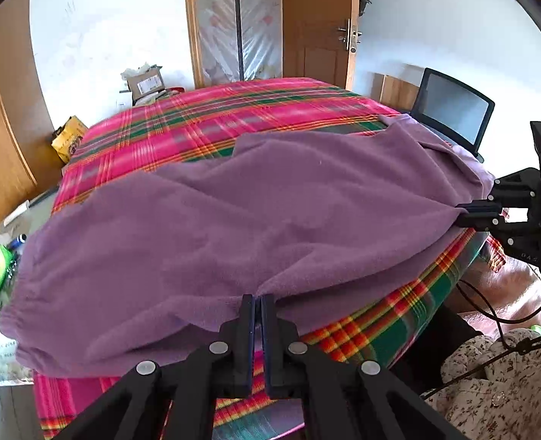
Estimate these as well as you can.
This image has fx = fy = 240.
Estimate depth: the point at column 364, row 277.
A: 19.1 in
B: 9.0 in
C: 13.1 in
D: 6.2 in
D
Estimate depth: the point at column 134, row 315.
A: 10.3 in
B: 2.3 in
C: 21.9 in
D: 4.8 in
D
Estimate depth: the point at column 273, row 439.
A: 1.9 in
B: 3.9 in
B
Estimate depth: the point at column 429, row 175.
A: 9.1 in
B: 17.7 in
A
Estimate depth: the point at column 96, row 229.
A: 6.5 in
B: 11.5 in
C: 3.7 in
A
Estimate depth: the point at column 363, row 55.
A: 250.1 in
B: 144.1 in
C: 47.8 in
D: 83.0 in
C
